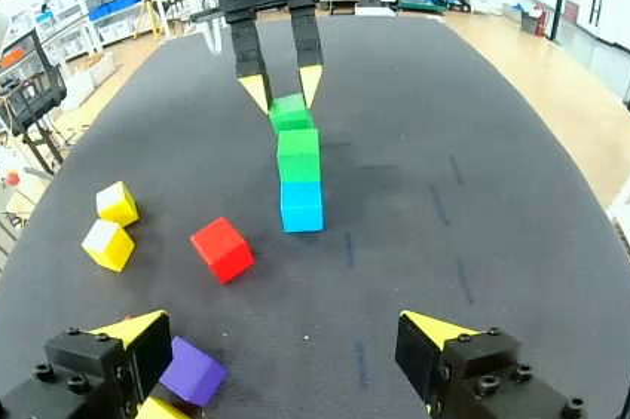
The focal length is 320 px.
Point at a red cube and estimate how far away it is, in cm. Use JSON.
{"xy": [220, 245], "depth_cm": 21.0}
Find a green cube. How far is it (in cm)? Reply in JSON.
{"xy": [300, 158], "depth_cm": 22.1}
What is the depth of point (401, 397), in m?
0.15
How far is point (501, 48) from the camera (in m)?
2.29
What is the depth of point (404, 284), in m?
0.21
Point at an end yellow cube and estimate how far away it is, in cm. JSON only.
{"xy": [115, 201], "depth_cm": 25.1}
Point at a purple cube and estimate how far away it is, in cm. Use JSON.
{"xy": [193, 376], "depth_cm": 15.0}
